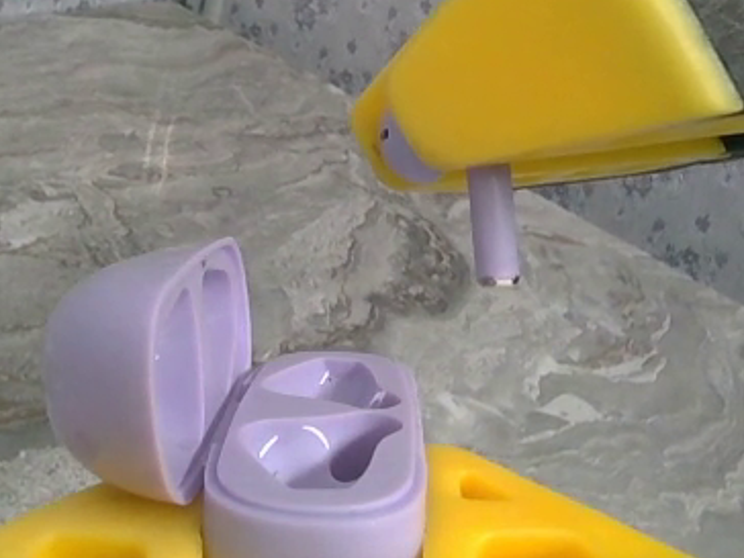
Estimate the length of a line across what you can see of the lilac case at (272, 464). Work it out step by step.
Actual size ≈ 2.7 cm
Endpoints: (101, 476), (423, 454)
Size in pixels = √((423 - 101)² + (476 - 454)²) = 323 px
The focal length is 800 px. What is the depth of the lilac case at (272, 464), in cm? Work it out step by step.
Depth = focal length × actual size / size in pixels = 800 × 2.7 / 323 = 6.7 cm
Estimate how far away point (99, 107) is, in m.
0.546
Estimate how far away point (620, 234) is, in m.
0.666
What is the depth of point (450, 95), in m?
0.101
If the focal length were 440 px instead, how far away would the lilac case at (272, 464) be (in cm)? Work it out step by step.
Depth = focal length × actual size / size in pixels = 440 × 2.7 / 323 = 3.7 cm
